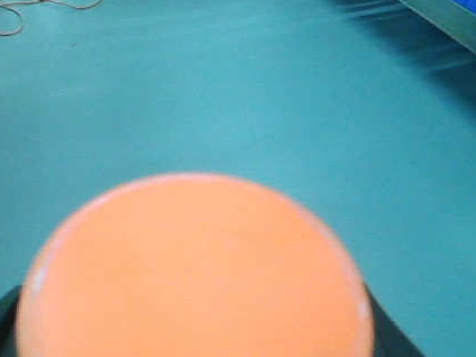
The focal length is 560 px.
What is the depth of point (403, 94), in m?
1.999
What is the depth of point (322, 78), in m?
2.095
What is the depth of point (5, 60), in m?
2.244
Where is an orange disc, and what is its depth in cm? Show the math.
Position in the image: (197, 321)
Edge pixels: (18, 314), (371, 314)
Span in the image = 371 - 18 = 353 px
Physical span ≈ 5.3 cm
Distance = focal length · physical span / span in the image = 560 · 5.3 / 353 = 8.4 cm
